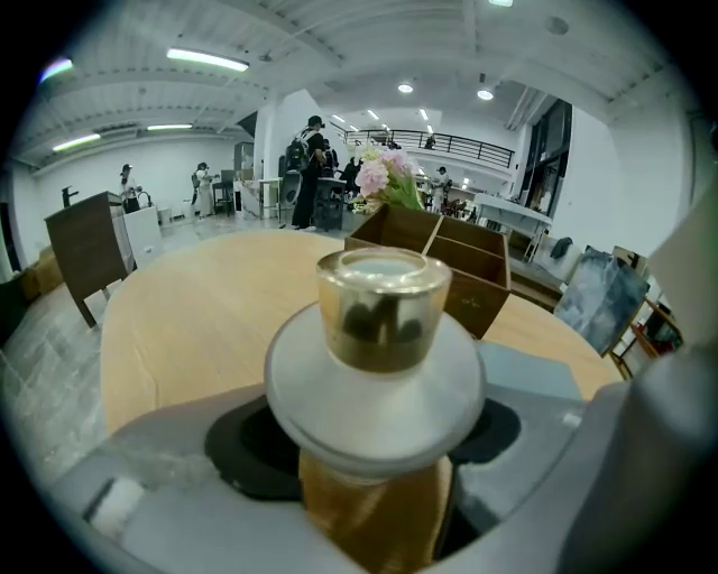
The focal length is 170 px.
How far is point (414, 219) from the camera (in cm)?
24.4
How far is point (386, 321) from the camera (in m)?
0.06
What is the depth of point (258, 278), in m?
0.23
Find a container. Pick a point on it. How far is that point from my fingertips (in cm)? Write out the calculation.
Where the fingertips would meet: pixel (374, 367), depth: about 11.0 cm
Container: pixel (381, 325), depth: about 6.5 cm
Forward = object depth - fingertip depth = 6.5 - 11.0 = -4.5 cm
Right of the fingertips: about 0.0 cm
Down from the fingertips: about -4.0 cm
Distance = sqrt(forward^2 + right^2 + down^2) = sqrt((-4.5)^2 + 0.0^2 + (-4.0)^2) = 6.0 cm
